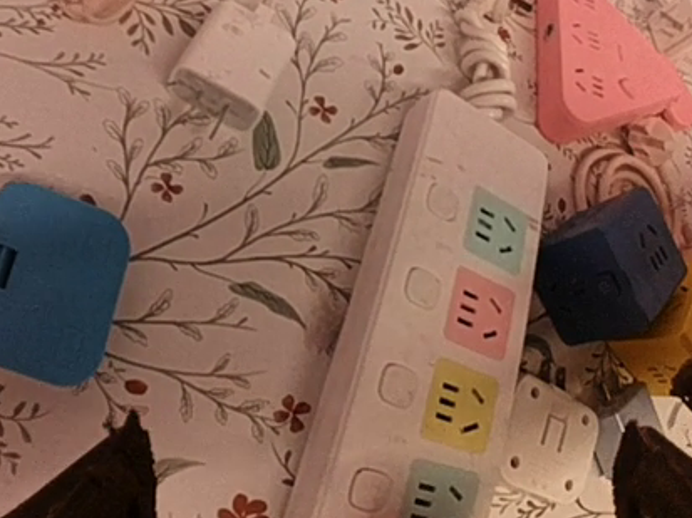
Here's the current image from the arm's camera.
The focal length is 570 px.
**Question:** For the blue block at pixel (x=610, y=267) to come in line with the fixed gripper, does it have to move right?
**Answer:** no

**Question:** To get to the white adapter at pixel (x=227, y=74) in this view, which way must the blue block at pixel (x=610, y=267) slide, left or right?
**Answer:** left

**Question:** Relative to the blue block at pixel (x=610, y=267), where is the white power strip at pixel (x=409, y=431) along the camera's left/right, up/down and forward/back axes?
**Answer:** 3.9 in left, 2.1 in down, 2.3 in back

